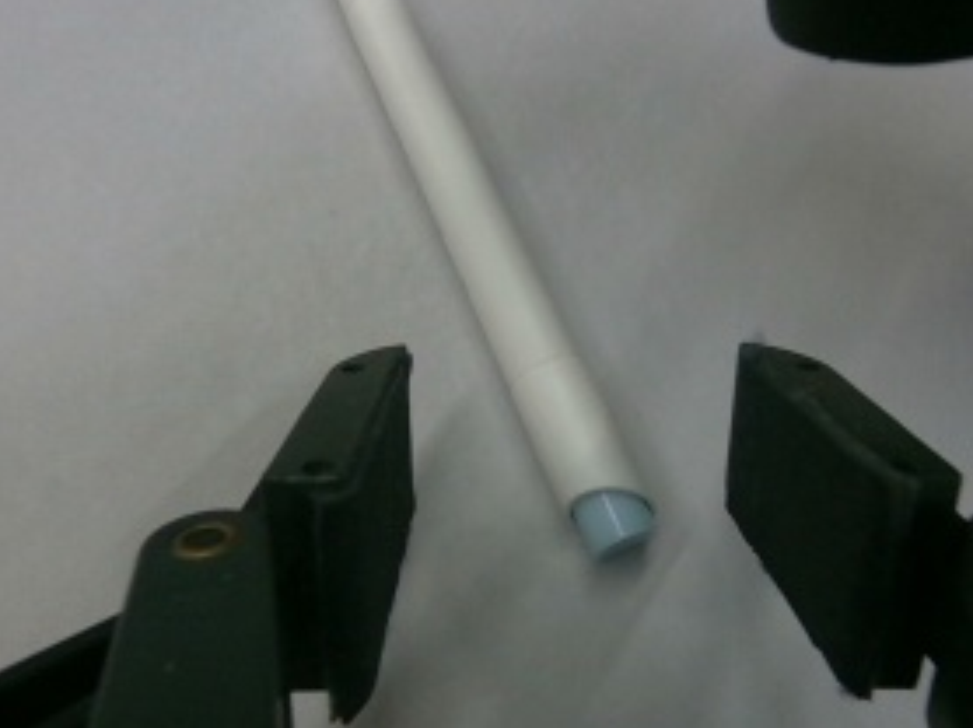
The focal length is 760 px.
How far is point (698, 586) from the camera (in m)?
0.116
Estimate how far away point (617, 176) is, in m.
0.155
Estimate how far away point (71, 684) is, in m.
0.062
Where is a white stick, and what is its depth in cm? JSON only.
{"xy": [565, 414], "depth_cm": 11.5}
